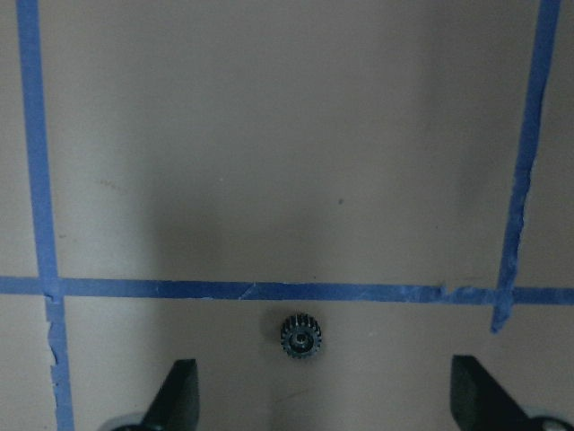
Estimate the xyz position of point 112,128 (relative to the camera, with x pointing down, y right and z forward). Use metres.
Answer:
(-0.043, -0.086, 0.203)

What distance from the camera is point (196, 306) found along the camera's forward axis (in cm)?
22.5

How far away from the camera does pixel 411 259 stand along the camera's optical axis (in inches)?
8.72

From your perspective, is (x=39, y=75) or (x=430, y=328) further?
(x=430, y=328)

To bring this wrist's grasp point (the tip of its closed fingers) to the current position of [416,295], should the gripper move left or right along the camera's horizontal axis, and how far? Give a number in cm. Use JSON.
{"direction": "right", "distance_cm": 5.7}

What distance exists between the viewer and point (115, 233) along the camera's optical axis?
0.215 metres

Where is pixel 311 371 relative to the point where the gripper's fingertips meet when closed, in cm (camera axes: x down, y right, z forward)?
(2.9, 0.0, 7.4)

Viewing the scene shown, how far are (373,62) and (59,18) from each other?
148mm

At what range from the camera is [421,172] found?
21.2 centimetres

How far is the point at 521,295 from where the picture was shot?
0.747ft

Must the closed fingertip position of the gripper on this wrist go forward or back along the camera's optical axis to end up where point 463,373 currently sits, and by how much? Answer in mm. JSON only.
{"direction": "back", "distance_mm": 27}

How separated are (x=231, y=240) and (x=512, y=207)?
0.483 feet

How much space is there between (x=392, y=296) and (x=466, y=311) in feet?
0.140

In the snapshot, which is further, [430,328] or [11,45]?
[430,328]

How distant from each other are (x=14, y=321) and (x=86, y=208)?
0.252ft

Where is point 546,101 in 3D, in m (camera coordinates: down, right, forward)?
(-0.057, 0.127, 0.205)

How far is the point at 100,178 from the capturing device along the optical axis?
8.21 inches

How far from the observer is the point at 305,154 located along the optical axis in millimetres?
208

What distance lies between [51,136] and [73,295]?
0.274 feet

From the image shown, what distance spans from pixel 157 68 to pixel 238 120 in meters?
0.045

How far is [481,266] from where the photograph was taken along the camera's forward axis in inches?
8.79

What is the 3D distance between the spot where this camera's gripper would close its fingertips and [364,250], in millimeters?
77

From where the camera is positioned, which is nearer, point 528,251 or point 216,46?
point 216,46

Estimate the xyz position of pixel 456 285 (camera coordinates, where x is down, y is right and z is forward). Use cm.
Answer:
(3.7, 9.0, 22.5)

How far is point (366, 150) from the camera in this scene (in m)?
0.208
